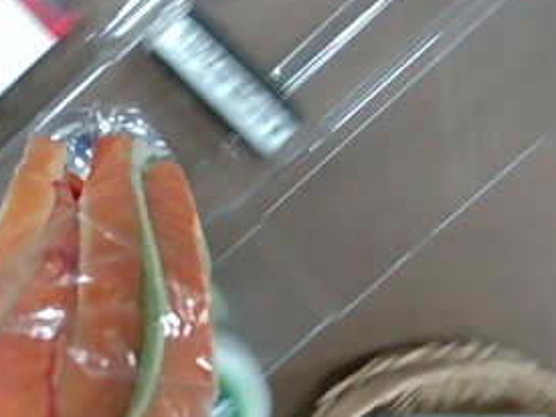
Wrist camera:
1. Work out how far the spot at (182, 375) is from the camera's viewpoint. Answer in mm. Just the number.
123
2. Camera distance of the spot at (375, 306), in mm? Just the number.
554
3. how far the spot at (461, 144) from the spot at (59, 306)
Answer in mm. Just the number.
440
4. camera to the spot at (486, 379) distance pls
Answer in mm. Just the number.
537
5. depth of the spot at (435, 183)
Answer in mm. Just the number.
536
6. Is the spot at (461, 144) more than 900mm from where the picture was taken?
no
